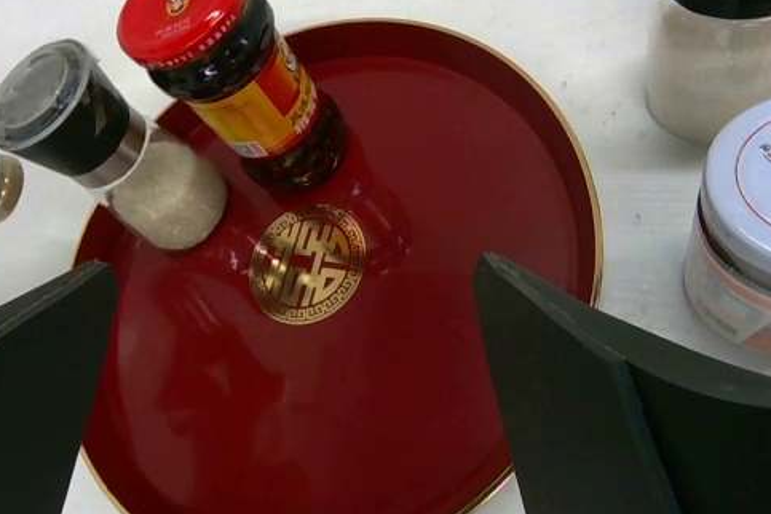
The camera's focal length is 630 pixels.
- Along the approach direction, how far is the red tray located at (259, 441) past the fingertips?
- about 1 in
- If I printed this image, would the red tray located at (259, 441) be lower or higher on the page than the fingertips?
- lower
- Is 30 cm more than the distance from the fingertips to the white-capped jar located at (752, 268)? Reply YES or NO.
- YES
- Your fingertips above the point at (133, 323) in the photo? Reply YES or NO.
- YES
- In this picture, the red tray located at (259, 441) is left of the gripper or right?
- left
